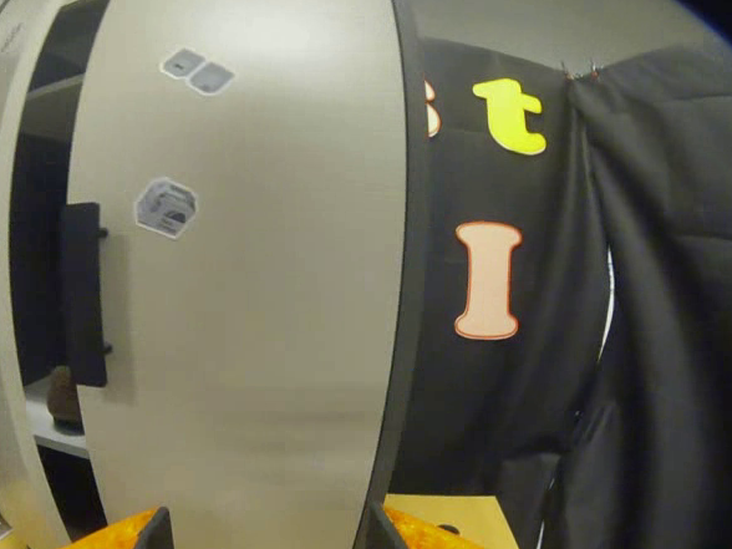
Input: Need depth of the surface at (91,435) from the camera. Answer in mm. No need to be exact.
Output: 231 mm
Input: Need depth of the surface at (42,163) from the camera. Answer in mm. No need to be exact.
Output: 441 mm
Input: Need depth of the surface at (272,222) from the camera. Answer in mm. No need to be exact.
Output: 254 mm
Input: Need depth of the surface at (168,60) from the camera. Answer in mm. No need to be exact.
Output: 232 mm
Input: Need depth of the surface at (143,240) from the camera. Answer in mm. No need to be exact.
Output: 234 mm
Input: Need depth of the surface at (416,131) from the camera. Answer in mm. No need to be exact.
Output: 282 mm
